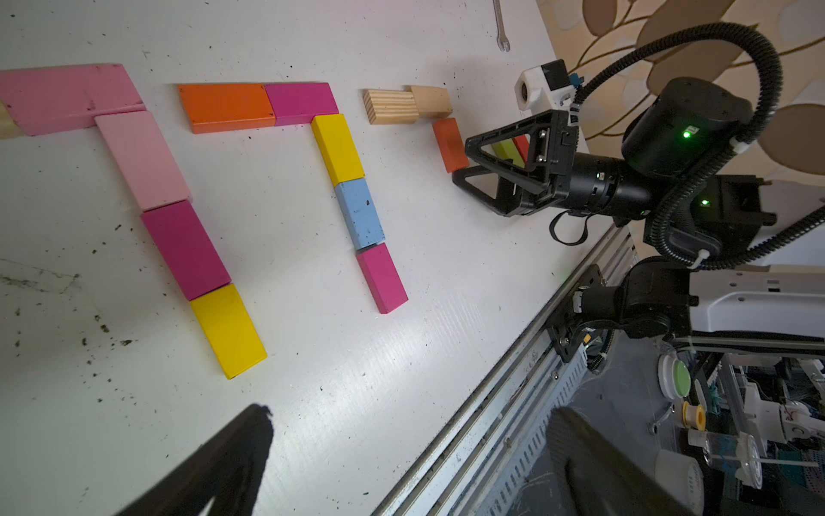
Where does the light pink block at (x=70, y=87) sit relative to the end effector, in its frame, along all three axes?
A. right by 0.209 m, then down by 0.096 m, then forward by 0.140 m
B. right by 0.209 m, then up by 0.096 m, then forward by 0.140 m
C. left by 0.209 m, then down by 0.096 m, then forward by 0.140 m
D. left by 0.209 m, then up by 0.096 m, then forward by 0.140 m
D.
I'm aiming for the orange block at (x=221, y=106): left or right from here?
A. left
B. right
A.
If we only count the gripper's forward direction, how far is the yellow block at (x=219, y=308) from the fingertips?
A. 0.034 m
B. 0.103 m
C. 0.180 m
D. 0.059 m
B.
How far above or below the gripper's pointing line is the orange block at (x=221, y=106) in the wrist camera image?
A. up by 0.085 m
B. down by 0.085 m
A.
Sideways adjustment for the yellow block at (x=219, y=308)?
A. left by 0.135 m
B. right by 0.135 m
A.
